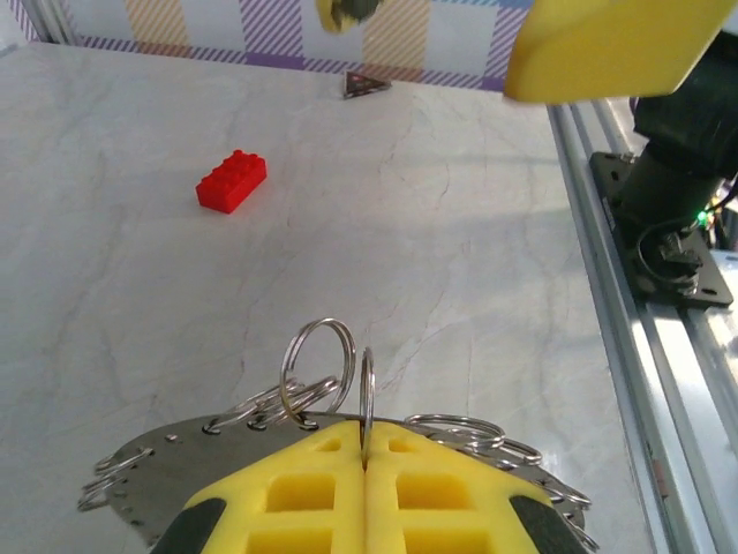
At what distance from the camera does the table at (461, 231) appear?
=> approx. 0.38m
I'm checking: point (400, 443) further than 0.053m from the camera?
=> yes
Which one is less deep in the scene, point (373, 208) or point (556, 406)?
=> point (556, 406)
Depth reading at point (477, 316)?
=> approx. 0.32m
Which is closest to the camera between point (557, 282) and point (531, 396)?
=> point (531, 396)
